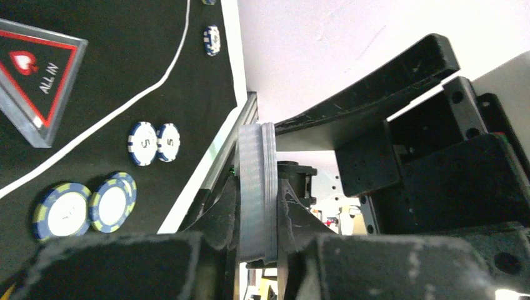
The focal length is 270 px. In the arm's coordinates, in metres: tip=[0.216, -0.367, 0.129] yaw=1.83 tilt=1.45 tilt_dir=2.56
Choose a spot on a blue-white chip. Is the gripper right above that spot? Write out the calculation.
Blue-white chip: pixel (59, 215)
Where the gripper would land: (262, 182)
Gap right in the image ≈ -0.011 m
Gap up in the image ≈ -0.023 m
Image right, in the arm's axes = (cos(yaw), sin(yaw)) = (cos(1.83), sin(1.83)) = (-0.256, 0.967)
Image up, in the arm's axes = (-sin(yaw), cos(yaw)) = (-0.967, -0.256)
Move = gap right * image right + gap up * image up = -0.011 * (-0.256, 0.967) + (-0.023) * (-0.967, -0.256) = (0.025, -0.005) m
Target = tip + move = (0.216, -0.367) + (0.025, -0.005) = (0.241, -0.372) m
Distance to move = sqrt(0.025^2 + (-0.005)^2) = 0.025 m
Lined up (within 0.02 m)? 0.025 >= 0.02, so no
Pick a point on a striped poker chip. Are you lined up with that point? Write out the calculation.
Striped poker chip: pixel (212, 35)
Where the gripper would land: (262, 182)
Gap right in the image ≈ 0.243 m (as if seen from straight overhead; perspective puts the point's pixel left of the landing spot)
Gap up in the image ≈ 0.144 m
Image right, in the arm's axes = (cos(yaw), sin(yaw)) = (cos(1.83), sin(1.83)) = (-0.256, 0.967)
Image up, in the arm's axes = (-sin(yaw), cos(yaw)) = (-0.967, -0.256)
Move = gap right * image right + gap up * image up = 0.243 * (-0.256, 0.967) + 0.144 * (-0.967, -0.256) = (-0.201, 0.198) m
Target = tip + move = (0.216, -0.367) + (-0.201, 0.198) = (0.015, -0.169) m
Distance to move = sqrt((-0.201)^2 + 0.198^2) = 0.282 m
Lined up (within 0.02 m)? 0.282 >= 0.02, so no
